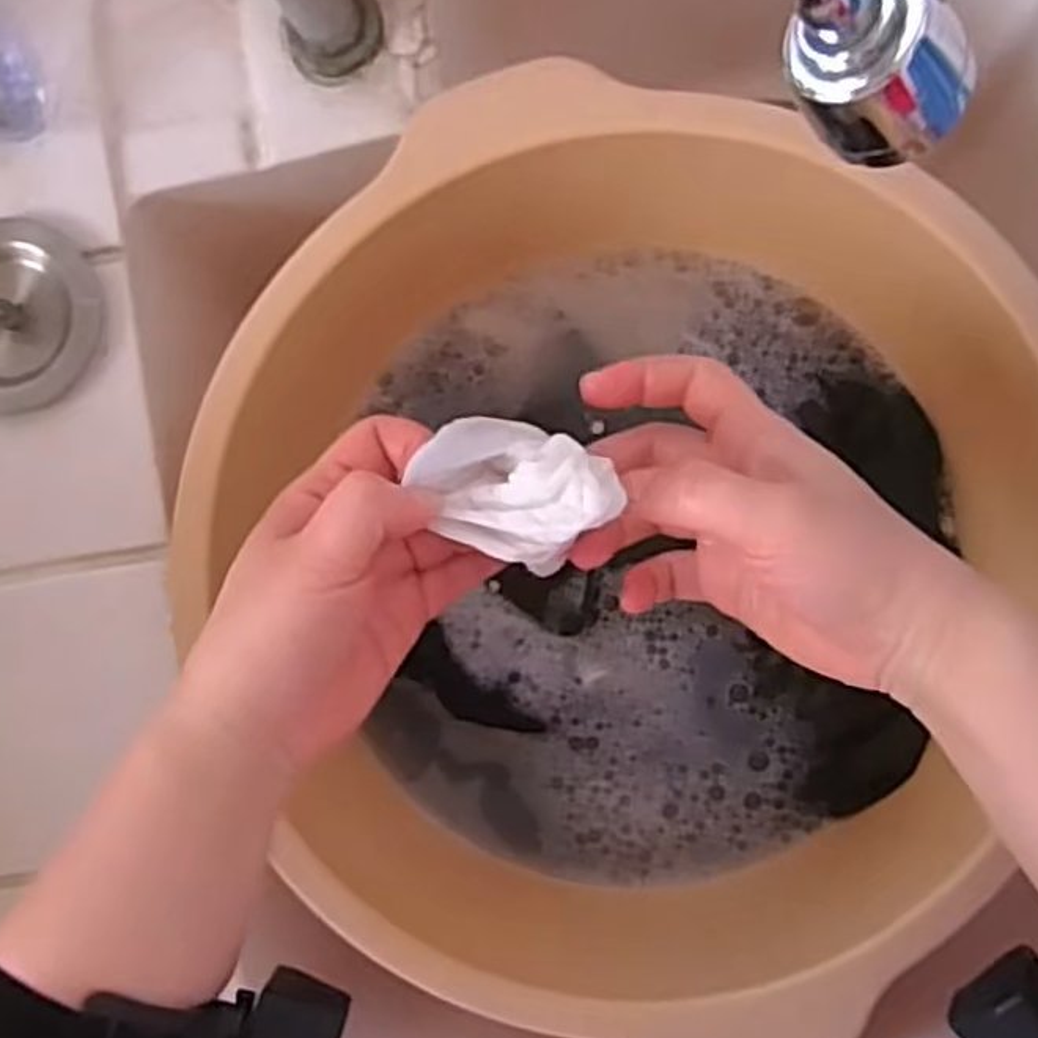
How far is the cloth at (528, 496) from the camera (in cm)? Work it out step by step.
Edge pixels: (419, 448), (603, 526)
Actual size ≈ 6.5 cm
Size in the image = √((603 - 419)² + (526 - 448)²) = 200 px
Focal length ≈ 1050 px
Distance = focal length · actual size / size in the image = 1050 · 6.5 / 200 = 34.1 cm
